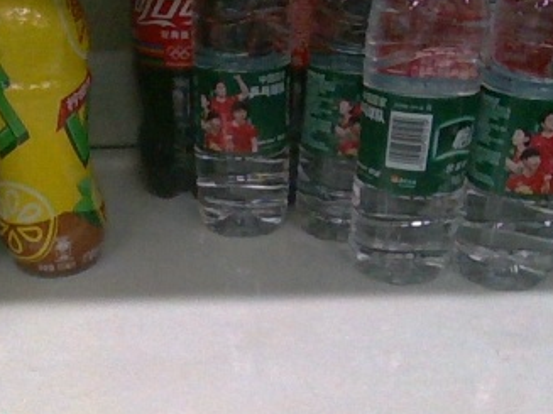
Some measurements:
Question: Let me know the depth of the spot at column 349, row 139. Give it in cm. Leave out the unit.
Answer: 44.2

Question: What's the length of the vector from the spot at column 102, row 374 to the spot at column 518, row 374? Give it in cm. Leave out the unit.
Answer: 20.9

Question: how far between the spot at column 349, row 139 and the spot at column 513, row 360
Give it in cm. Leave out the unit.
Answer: 16.9

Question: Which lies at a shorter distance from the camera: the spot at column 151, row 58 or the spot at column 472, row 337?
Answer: spot at column 472, row 337

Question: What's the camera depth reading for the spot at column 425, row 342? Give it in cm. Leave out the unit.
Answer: 36.6

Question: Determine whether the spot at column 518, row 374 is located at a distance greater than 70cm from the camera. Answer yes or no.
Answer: No.

